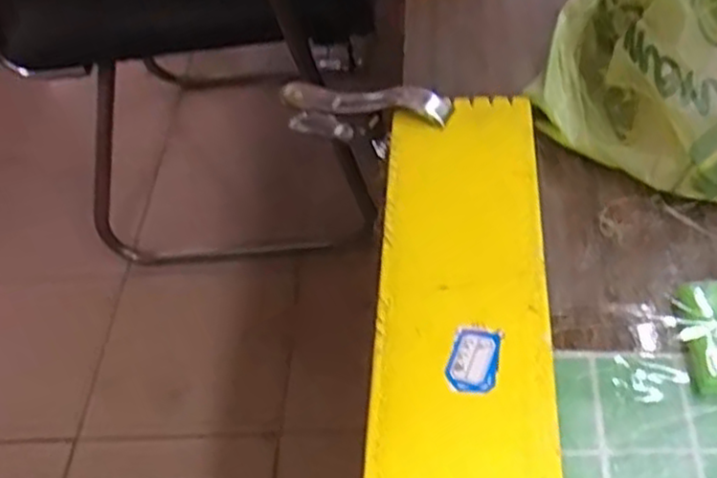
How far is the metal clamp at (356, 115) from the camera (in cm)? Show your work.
Endpoints: (284, 104), (452, 110)
Actual size ≈ 10.5 cm
Size in the image = √((452 − 284)² + (110 − 104)²) = 168 px
Focal length ≈ 730 px
Depth = focal length × actual size / size in the image = 730 × 10.5 / 168 = 45.6 cm
